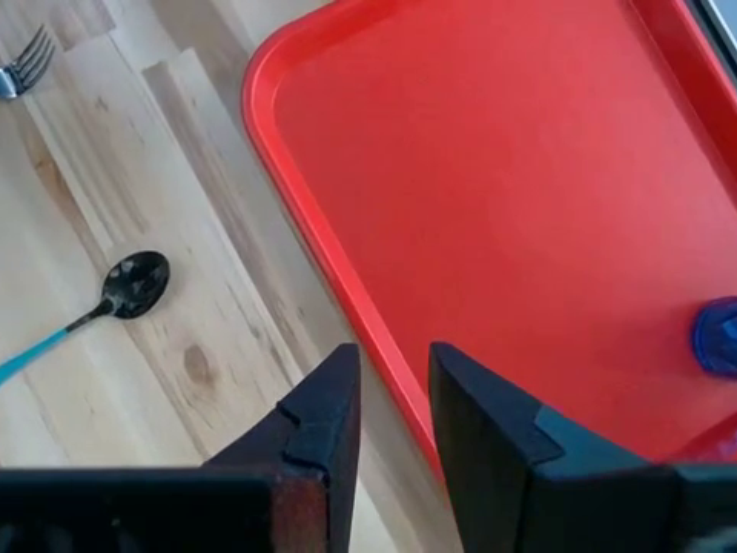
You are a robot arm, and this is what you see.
Prompt: How far in front of the end effector tip, along its axis, is the fork? Use millimetres.
Response: 310 millimetres

Prompt: How far off are the gripper fingertips from the spoon? Use millimetres.
Response: 294 millimetres

Prompt: Up or down in the image to point at the fork?
Response: up

Prompt: Where's the fork relative to the claw, left or right?
Response: left

